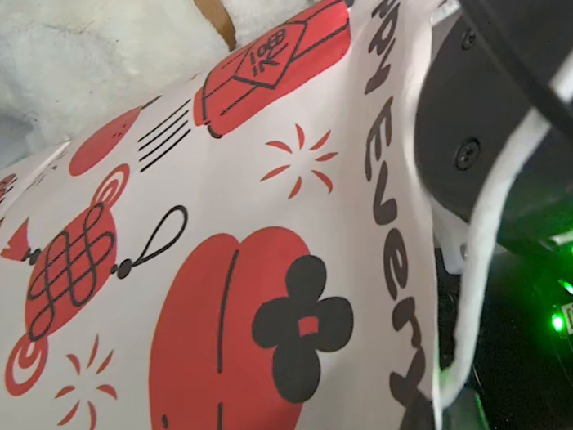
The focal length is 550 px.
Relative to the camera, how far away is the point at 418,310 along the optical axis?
0.103 metres

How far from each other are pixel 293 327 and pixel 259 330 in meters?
0.011

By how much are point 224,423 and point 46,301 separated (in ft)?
0.336

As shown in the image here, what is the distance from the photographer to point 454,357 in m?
0.094

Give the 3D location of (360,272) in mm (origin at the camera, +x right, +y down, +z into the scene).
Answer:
(18, 12, 128)

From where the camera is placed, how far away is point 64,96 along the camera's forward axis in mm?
350

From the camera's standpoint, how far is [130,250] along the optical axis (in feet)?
0.660

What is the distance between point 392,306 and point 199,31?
0.316 meters

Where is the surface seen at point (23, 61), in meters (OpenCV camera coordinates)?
(-0.140, -0.083, 0.351)

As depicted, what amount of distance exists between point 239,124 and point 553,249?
0.132 m

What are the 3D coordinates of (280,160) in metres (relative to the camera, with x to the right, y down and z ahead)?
(0.000, -0.016, 0.173)

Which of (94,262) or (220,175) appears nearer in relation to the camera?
(220,175)

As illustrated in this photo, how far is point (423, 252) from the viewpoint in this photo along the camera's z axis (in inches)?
4.09

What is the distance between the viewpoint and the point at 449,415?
0.089m

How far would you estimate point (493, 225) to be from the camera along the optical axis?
0.083 metres

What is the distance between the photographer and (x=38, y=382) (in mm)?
203

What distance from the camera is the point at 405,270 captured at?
111 millimetres

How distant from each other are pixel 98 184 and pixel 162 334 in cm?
8.1
